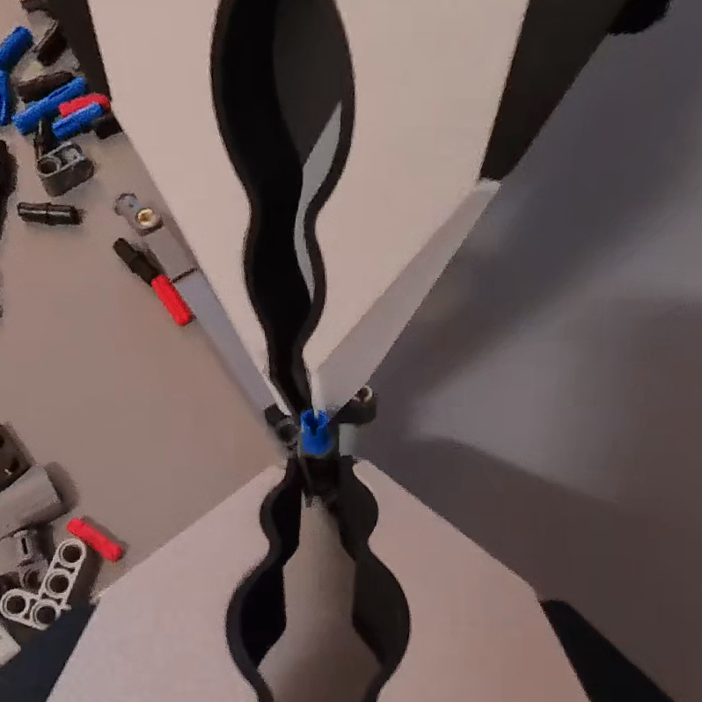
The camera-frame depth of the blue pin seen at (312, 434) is 5.4 in.
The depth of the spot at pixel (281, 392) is 5.5 in.
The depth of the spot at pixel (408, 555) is 3.9 in.
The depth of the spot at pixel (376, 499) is 4.5 in.
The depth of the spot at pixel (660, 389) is 7.8 in.
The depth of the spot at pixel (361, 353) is 5.1 in.
